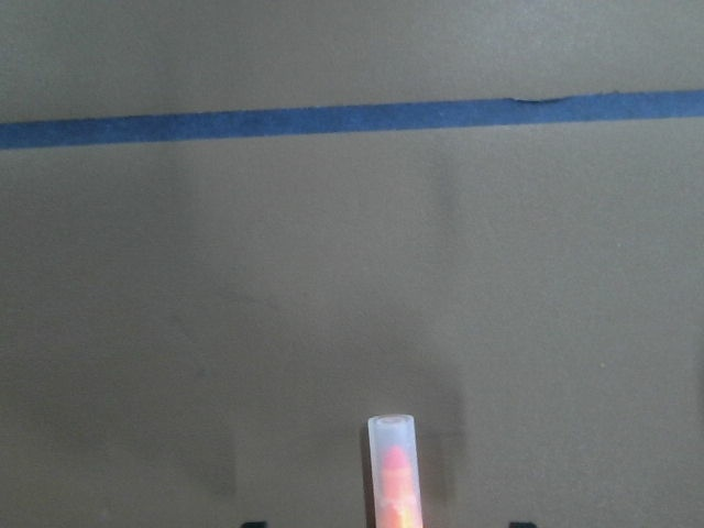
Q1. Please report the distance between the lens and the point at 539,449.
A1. About 7.0 inches.

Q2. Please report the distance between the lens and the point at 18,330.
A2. About 7.3 inches.

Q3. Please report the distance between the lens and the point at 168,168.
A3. About 7.4 inches.

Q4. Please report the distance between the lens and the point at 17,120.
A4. About 7.5 inches.

